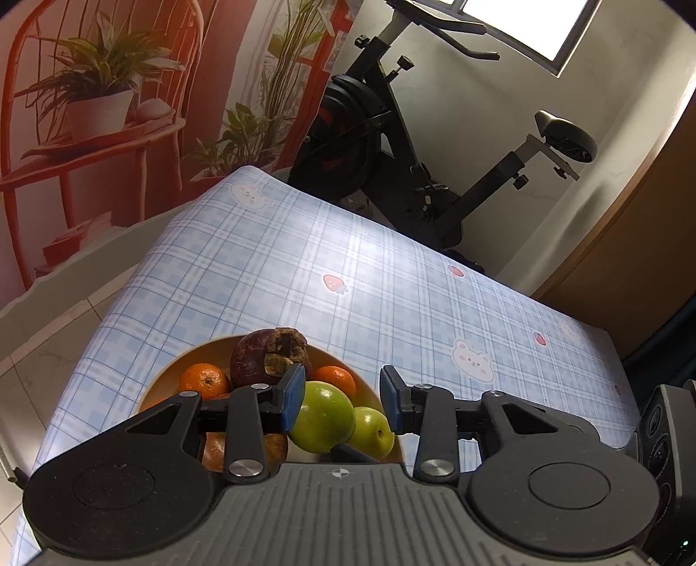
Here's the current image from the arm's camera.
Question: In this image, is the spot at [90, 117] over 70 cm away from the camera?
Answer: No.

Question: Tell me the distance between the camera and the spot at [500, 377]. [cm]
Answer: Approximately 35.1 cm.

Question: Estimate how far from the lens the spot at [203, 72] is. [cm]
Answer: Approximately 52.0 cm.

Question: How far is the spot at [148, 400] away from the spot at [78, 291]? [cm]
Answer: Approximately 65.9 cm.

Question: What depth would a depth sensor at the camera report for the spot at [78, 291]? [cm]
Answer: Approximately 58.9 cm.

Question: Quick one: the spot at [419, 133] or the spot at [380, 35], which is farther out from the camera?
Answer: The spot at [419, 133].

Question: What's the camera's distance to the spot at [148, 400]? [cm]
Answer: Approximately 17.4 cm.

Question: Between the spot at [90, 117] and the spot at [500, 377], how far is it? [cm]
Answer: Approximately 74.8 cm.

